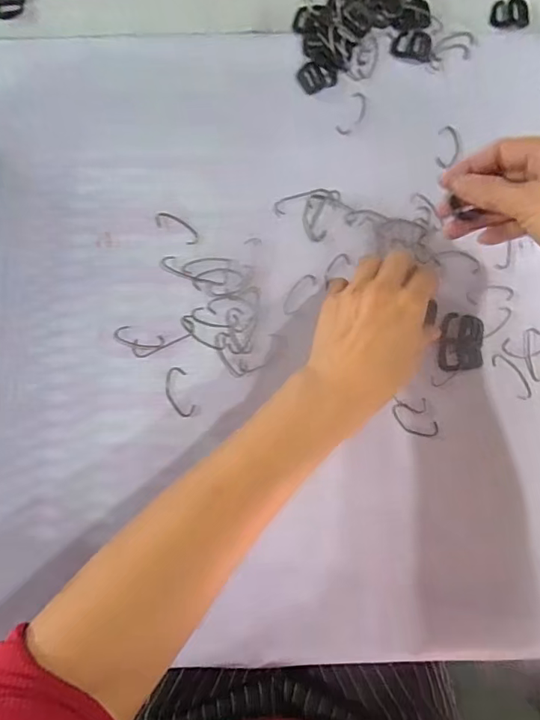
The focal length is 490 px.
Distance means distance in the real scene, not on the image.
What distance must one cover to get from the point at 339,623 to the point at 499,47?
1.554 ft

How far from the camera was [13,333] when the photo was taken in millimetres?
366

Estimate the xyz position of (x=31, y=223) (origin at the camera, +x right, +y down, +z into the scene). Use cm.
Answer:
(-18.6, -10.6, 37.8)

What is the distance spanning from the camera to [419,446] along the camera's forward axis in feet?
1.186

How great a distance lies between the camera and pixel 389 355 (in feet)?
0.959

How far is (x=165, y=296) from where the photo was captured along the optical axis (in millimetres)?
374

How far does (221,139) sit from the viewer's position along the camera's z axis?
0.394 metres

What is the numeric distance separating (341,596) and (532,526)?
0.487 ft

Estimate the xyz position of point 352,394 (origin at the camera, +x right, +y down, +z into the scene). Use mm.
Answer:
(48, 20, 281)

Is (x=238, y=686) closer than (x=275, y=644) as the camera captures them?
No

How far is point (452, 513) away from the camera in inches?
14.09

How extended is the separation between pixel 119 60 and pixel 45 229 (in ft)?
0.507

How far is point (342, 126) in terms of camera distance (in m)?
0.396

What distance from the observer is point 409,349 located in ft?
0.980

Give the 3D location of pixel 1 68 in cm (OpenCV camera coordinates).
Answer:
(-21.8, -23.7, 39.4)

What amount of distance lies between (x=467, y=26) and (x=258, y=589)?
478mm

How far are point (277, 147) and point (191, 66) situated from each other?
3.86 inches

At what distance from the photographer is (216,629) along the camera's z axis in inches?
12.67

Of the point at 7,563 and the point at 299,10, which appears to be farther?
the point at 299,10

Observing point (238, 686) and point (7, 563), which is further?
point (238, 686)

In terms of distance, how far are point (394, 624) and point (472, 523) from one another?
0.299 ft
